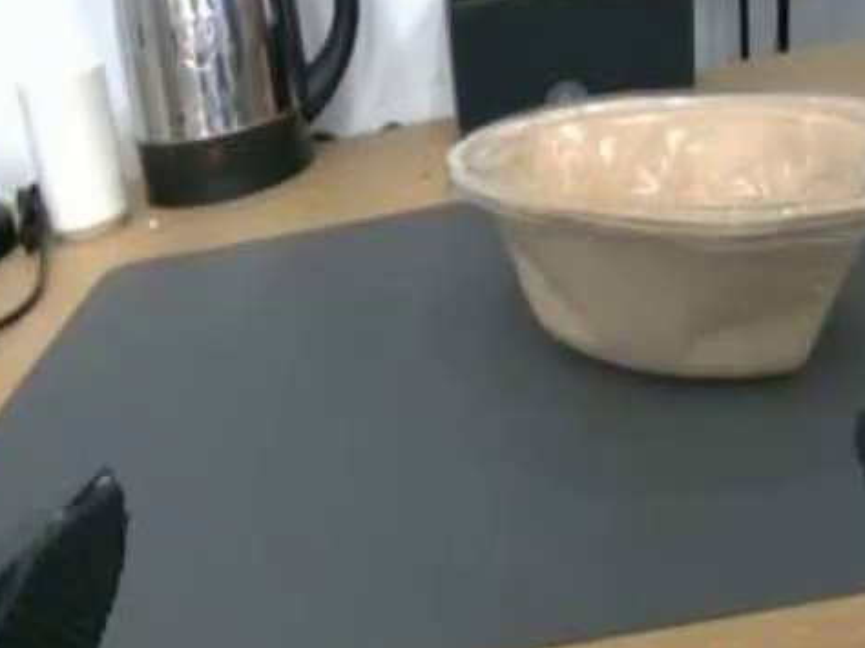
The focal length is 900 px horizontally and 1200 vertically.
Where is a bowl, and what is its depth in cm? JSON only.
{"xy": [699, 223], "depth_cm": 28.7}
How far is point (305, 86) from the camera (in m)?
0.731
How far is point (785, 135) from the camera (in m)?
0.376
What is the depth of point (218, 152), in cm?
67.3
